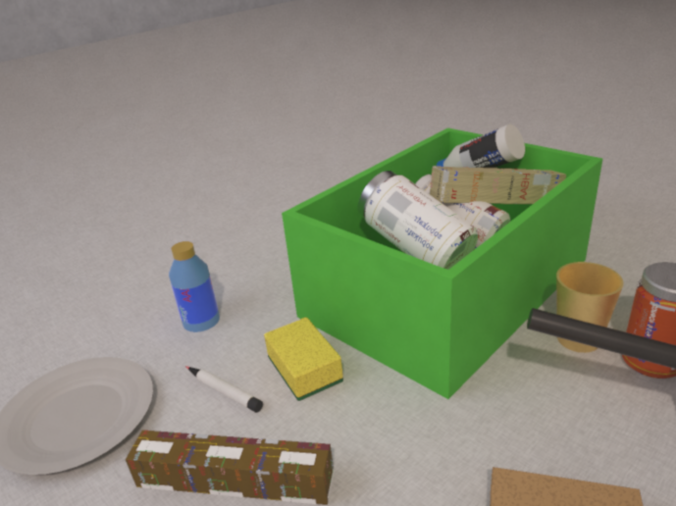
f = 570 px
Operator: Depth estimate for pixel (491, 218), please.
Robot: 0.753 m
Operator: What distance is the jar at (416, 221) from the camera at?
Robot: 0.710 m
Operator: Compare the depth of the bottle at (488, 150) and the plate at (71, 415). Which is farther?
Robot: the bottle
